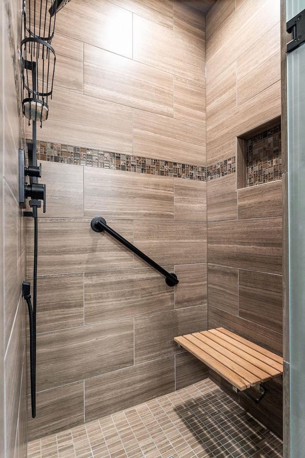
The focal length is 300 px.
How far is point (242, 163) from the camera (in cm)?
164.1
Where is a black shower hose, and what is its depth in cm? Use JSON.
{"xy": [33, 324], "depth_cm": 115.8}
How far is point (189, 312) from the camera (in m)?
1.790
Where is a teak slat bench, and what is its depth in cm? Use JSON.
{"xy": [234, 358], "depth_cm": 137.2}
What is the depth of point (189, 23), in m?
1.811
